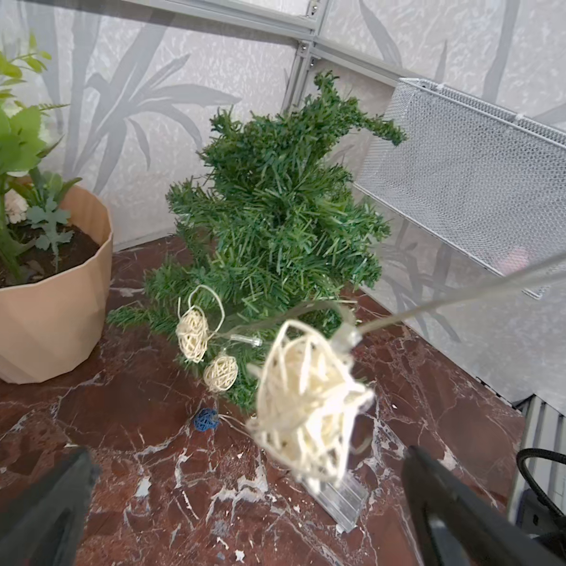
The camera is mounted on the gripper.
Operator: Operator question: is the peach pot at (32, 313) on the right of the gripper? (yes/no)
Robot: No
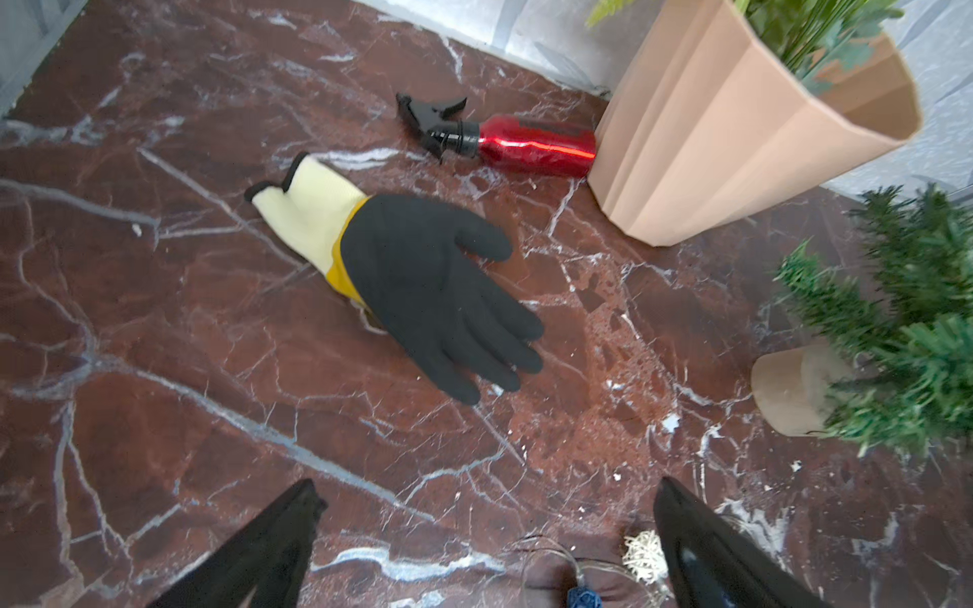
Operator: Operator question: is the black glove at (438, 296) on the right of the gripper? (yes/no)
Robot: No
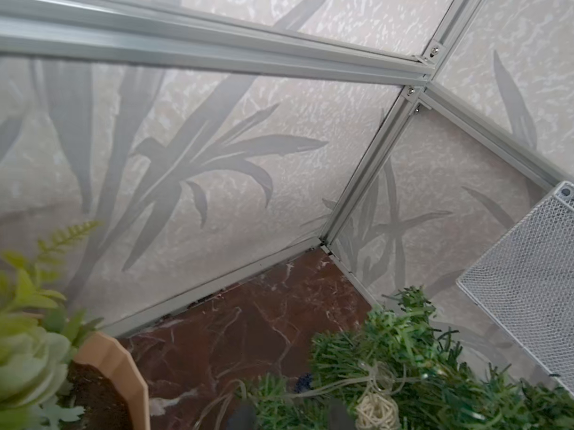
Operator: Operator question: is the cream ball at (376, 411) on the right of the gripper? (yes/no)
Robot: Yes
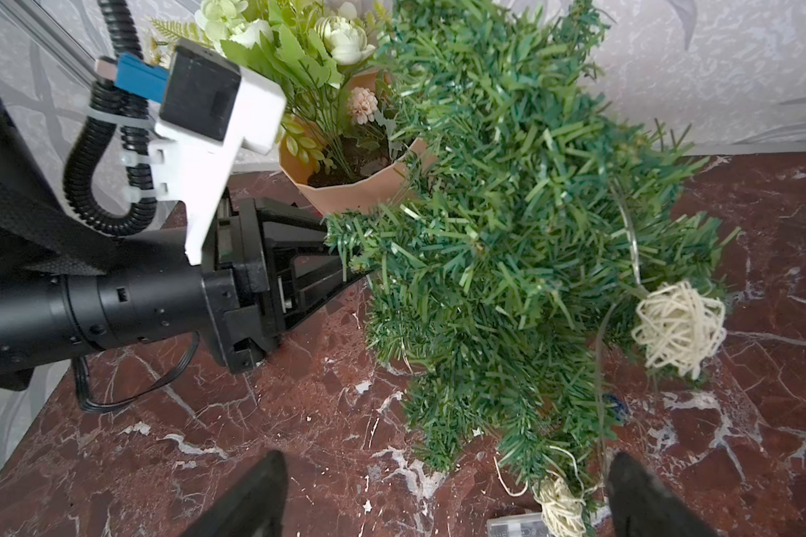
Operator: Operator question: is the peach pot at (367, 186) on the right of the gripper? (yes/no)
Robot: No
